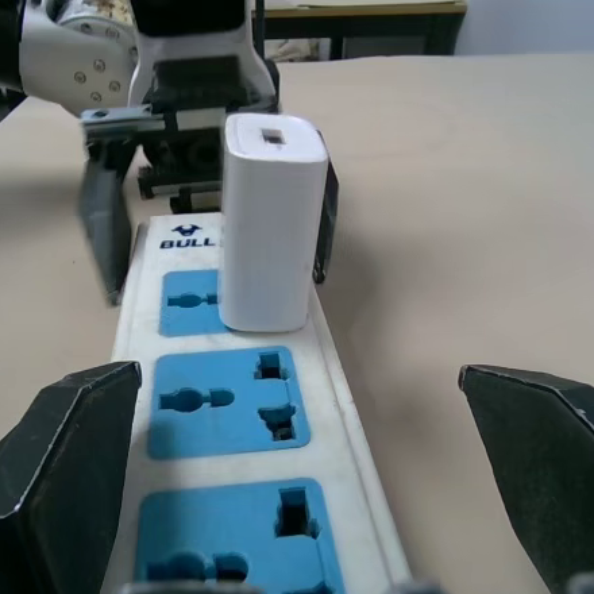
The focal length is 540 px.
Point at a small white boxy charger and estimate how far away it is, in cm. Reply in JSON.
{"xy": [274, 168], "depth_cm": 12.1}
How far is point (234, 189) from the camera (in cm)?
12.5
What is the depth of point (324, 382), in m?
0.12
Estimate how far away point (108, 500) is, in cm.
8.4
